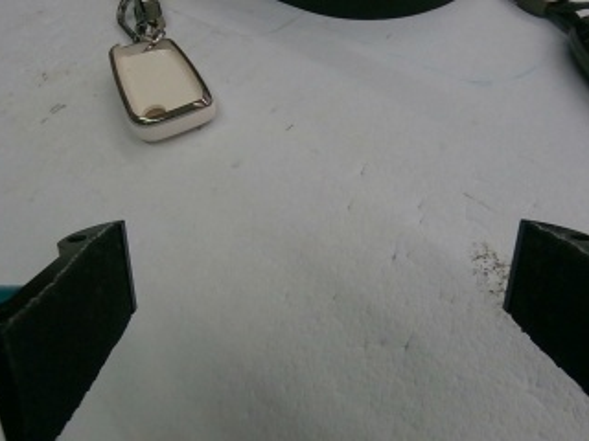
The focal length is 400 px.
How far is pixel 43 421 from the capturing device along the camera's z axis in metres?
0.061

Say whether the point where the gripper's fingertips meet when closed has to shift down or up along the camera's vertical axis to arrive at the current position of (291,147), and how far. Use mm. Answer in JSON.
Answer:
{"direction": "up", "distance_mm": 40}

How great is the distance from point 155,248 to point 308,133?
8.8 centimetres

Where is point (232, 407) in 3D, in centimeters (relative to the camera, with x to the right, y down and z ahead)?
(-2.0, 6.0, 12.7)

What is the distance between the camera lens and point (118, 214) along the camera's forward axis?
0.555ft

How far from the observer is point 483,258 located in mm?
153

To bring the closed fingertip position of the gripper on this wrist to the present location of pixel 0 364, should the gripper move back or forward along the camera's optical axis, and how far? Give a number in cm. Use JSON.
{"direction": "back", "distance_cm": 5.8}

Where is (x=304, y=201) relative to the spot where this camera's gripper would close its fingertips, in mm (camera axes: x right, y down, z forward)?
(1, -15, 57)

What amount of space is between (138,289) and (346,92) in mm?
137

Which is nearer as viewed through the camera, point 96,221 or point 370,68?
point 96,221

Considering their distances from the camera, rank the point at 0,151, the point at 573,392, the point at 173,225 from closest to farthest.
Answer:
the point at 573,392
the point at 173,225
the point at 0,151

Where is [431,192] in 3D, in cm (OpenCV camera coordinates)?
(5.7, -1.2, 17.0)

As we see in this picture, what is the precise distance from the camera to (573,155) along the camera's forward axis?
0.178 metres

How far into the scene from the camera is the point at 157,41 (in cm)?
21.7

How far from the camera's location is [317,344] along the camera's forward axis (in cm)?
13.7

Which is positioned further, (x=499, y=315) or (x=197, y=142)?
(x=197, y=142)

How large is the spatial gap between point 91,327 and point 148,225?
0.096 m

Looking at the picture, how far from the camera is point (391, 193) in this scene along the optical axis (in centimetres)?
17.0

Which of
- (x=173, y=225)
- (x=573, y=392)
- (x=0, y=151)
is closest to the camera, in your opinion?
(x=573, y=392)

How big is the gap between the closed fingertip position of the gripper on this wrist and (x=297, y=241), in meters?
0.047

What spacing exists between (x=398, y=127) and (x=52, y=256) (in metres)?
0.162

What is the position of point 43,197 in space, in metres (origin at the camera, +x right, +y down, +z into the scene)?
(-0.113, -0.010, 0.173)

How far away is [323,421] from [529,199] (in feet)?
0.392

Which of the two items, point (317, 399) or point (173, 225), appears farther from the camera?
point (173, 225)

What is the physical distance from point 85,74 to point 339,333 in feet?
0.642

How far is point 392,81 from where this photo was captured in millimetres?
208

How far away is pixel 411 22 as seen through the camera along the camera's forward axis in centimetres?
23.4
